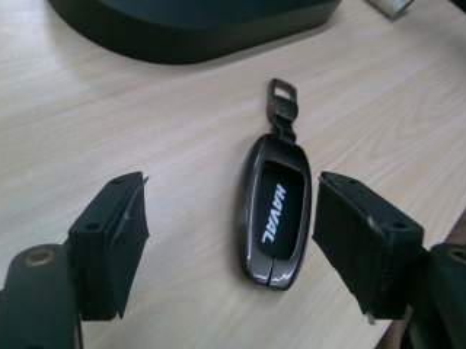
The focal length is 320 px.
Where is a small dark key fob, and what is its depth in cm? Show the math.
Location: (274, 204)
Edges: (242, 180), (310, 188)
Size in the image = sqrt((310 - 242)**2 + (188 - 180)**2) = 68 px
Actual size ~ 3.8 cm
Distance from the camera = focal length * actual size / size in the image = 320 * 3.8 / 68 = 17.9 cm
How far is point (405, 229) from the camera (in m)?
0.07
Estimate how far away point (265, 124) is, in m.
0.21
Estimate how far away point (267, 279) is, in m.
0.14
